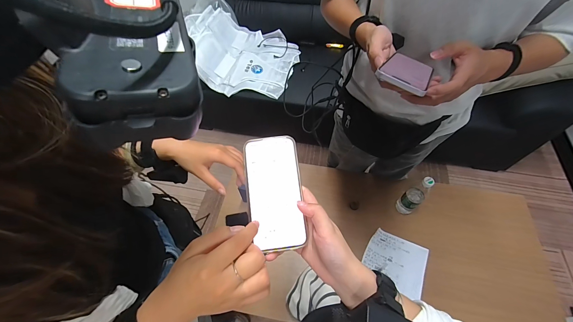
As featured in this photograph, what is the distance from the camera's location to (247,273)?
0.244 m

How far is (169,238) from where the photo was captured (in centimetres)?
51.3

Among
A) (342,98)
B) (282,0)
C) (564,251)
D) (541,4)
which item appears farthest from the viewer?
(282,0)

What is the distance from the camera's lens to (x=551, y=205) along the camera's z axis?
1.258 metres

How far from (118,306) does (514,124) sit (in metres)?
1.640

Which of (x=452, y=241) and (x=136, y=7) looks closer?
(x=136, y=7)

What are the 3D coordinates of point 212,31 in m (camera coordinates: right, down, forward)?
(-0.434, -0.755, 1.447)

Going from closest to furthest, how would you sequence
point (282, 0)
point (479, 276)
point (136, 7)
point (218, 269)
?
point (136, 7) → point (218, 269) → point (479, 276) → point (282, 0)

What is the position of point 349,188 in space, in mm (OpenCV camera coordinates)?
(260, 112, 1018)

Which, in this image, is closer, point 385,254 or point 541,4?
point 541,4

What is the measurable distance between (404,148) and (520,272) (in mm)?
604

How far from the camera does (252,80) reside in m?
1.403

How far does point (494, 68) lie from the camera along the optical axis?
0.406 meters

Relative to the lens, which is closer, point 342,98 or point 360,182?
point 342,98

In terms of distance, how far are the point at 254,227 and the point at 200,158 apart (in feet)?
0.691

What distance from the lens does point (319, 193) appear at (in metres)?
1.007

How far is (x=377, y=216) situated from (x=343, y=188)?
167 mm

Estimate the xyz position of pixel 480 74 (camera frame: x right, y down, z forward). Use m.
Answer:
(0.307, -0.137, 0.393)

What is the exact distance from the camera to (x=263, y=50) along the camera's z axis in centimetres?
154.4

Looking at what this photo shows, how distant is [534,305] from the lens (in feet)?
2.494

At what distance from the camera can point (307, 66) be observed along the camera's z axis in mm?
1425

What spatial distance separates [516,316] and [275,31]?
1758 mm

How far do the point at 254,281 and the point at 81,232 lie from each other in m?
0.195
